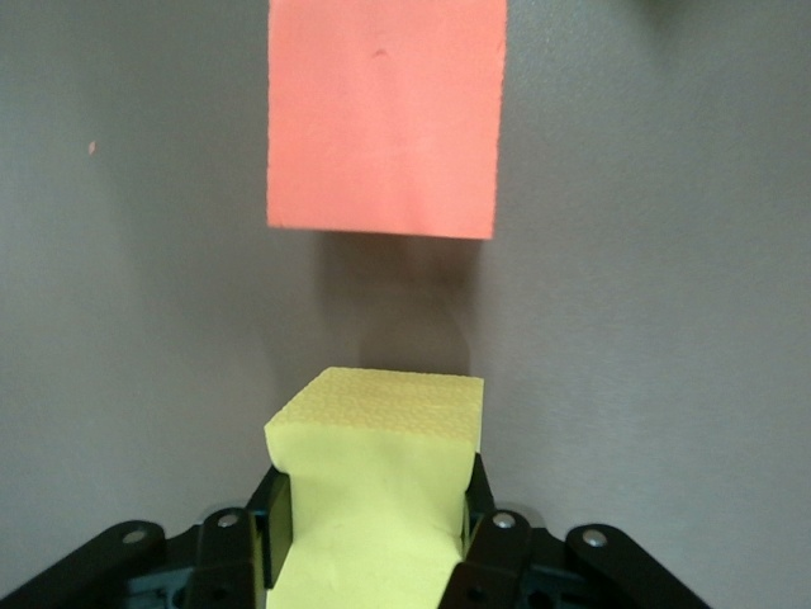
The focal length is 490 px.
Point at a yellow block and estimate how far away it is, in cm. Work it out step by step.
Position in the image: (375, 447)
Endpoints: (292, 488), (465, 488)
Size in pixels = 465 - 292 = 173 px
Real size: about 4.8 cm
Depth = focal length * real size / size in pixels = 490 * 4.8 / 173 = 13.6 cm
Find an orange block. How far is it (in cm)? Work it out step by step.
Position in the image: (387, 85)
Endpoints: (269, 117), (499, 119)
Size in pixels = sqrt((499 - 269)^2 + (119 - 117)^2) = 230 px
Real size: about 6.0 cm
Depth = focal length * real size / size in pixels = 490 * 6.0 / 230 = 12.8 cm
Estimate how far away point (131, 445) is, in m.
0.22
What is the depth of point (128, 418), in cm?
21.8
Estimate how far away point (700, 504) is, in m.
0.19
